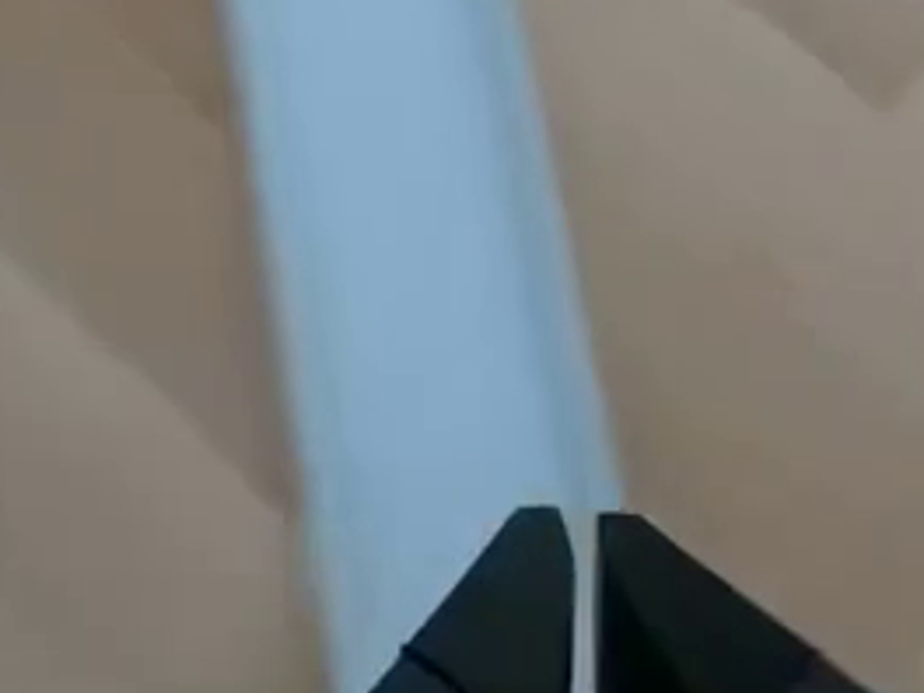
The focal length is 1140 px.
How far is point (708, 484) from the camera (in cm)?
20.4
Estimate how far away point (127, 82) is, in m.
0.215
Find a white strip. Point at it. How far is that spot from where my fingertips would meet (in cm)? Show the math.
Where the fingertips would meet: pixel (563, 558), depth: about 10.9 cm
White strip: pixel (446, 414), depth: about 20.4 cm
Ahead = object depth - fingertip depth = 20.4 - 10.9 = 9.5 cm
Right of the fingertips: about -1.2 cm
Down from the fingertips: about -1.0 cm
Total distance = sqrt(ahead^2 + right^2 + down^2) = sqrt(9.5^2 + (-1.2)^2 + (-1.0)^2) = 9.6 cm
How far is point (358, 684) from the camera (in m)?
0.193
